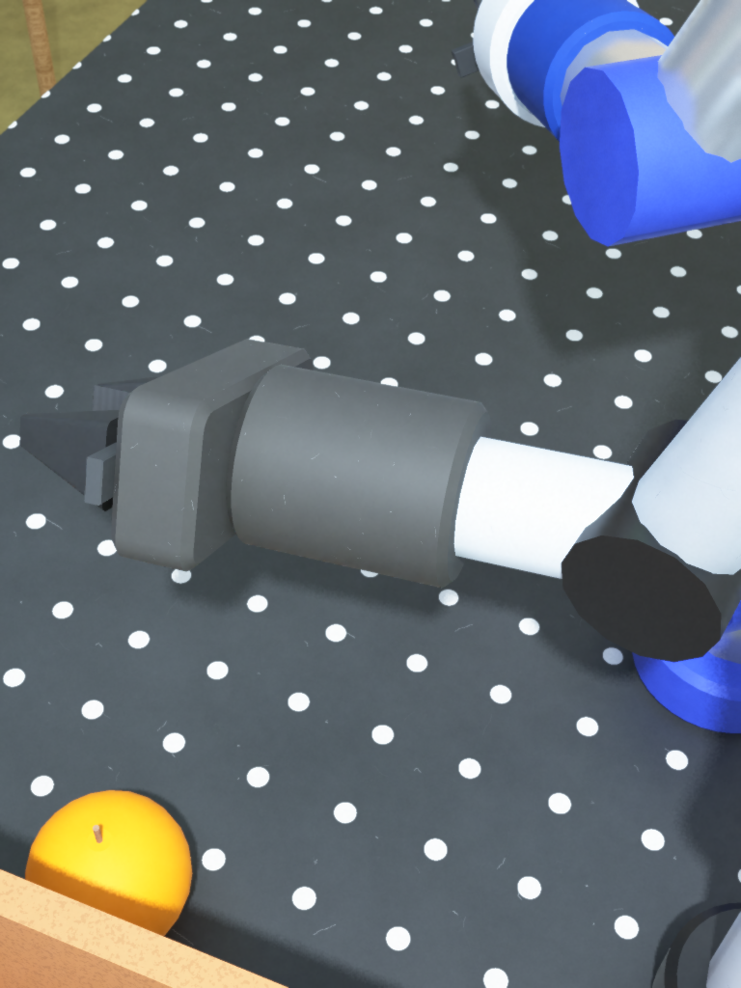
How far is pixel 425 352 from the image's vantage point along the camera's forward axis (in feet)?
2.468

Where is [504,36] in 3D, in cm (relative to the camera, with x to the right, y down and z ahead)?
(6.0, -20.6, 57.6)

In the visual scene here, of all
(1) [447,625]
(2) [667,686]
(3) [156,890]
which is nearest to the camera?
(3) [156,890]

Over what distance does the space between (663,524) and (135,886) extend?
24.4 centimetres

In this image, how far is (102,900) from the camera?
476 millimetres

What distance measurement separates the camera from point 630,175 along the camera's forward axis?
0.446 meters

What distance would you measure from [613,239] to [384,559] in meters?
0.149

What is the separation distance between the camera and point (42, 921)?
402mm

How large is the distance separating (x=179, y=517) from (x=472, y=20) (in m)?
0.715

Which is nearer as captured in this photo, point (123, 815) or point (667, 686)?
point (123, 815)

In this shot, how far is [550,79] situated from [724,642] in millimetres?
253

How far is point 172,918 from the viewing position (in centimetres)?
49.6

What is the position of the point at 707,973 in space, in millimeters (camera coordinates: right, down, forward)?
(127, 181, 483)

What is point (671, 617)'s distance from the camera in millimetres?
405

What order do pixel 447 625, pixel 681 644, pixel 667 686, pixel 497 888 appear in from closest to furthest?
pixel 681 644 → pixel 497 888 → pixel 667 686 → pixel 447 625

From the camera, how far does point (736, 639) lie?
1.846 ft

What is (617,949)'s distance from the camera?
0.523 metres

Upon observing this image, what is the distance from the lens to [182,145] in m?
0.881

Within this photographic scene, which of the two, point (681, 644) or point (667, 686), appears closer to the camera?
point (681, 644)

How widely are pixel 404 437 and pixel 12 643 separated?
0.282 metres

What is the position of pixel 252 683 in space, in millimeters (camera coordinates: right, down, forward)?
(-56, 89, 601)

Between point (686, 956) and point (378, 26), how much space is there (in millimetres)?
745

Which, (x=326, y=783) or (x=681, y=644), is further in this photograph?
(x=326, y=783)
